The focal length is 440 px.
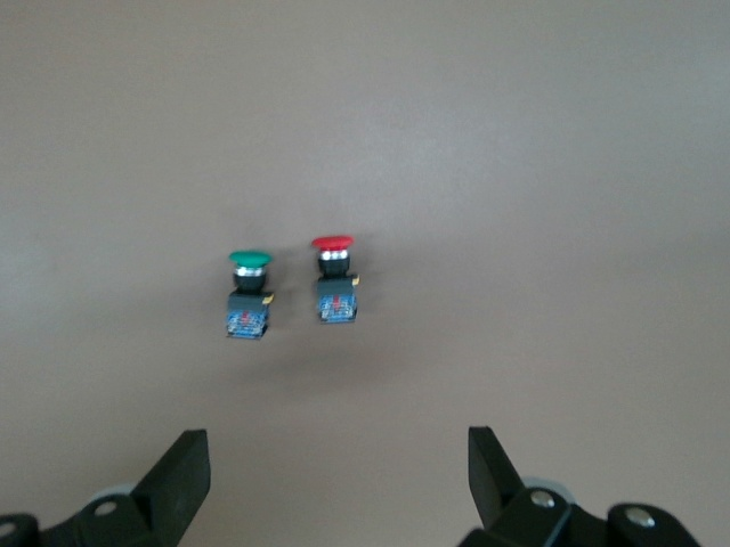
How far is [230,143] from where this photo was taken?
413 millimetres

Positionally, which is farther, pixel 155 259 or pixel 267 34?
pixel 155 259

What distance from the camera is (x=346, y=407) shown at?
1.480 ft

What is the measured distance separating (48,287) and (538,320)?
0.49 m

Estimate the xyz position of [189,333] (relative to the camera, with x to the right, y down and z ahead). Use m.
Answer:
(-0.176, 0.058, 0.436)

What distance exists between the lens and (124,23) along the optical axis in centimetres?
39.6

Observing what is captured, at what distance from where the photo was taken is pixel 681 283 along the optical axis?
1.455 ft

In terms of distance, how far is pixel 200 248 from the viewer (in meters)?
0.43

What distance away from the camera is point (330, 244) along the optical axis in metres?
0.41

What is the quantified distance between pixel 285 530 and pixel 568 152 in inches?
19.06

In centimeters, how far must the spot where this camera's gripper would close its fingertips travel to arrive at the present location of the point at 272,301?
28.5

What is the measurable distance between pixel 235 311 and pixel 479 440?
313 millimetres

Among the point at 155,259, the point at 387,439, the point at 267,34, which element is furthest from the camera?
the point at 387,439

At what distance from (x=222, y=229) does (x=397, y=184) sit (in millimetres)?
173

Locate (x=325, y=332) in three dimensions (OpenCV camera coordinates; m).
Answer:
(-0.042, 0.057, 0.440)

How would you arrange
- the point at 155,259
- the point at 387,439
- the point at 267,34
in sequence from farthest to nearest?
the point at 387,439 > the point at 155,259 > the point at 267,34

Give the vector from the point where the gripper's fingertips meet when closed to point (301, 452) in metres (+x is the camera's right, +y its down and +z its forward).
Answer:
(-0.058, 0.125, 0.293)

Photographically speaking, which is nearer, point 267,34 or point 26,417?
point 267,34

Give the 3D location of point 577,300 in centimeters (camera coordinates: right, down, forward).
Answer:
(21.2, 2.5, 44.3)

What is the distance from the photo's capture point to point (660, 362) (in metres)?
0.45

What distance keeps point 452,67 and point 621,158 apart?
0.611ft

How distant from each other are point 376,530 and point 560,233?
36.6cm

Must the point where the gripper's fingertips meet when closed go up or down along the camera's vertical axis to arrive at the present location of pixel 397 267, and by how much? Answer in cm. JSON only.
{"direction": "up", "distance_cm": 6.8}

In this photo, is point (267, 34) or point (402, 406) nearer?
point (267, 34)

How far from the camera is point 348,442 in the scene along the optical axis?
17.97 inches

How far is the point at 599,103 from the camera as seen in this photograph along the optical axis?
417 millimetres

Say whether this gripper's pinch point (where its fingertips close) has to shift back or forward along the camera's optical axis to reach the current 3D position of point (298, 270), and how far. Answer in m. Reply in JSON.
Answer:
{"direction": "forward", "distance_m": 0.268}
